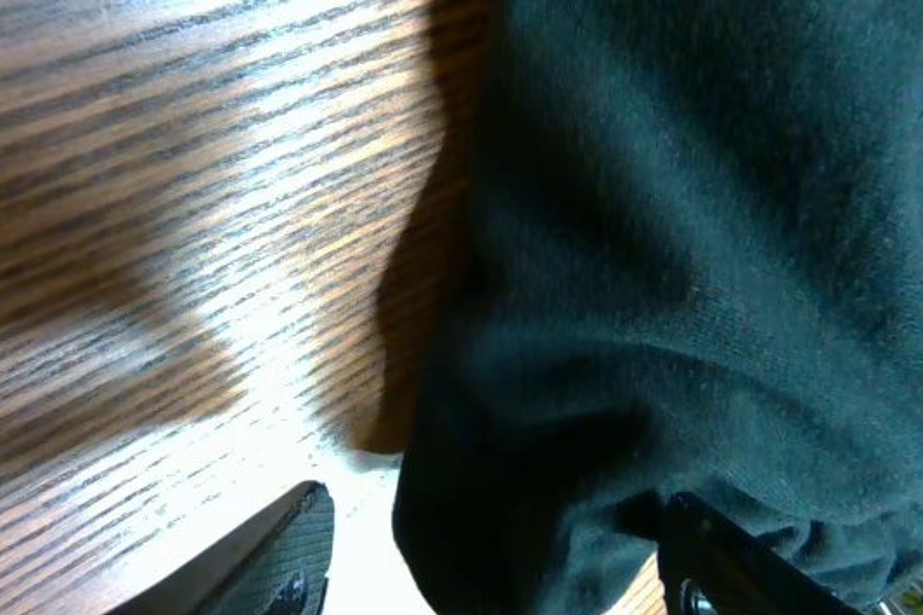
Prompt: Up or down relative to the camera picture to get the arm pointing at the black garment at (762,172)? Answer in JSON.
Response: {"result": "up"}

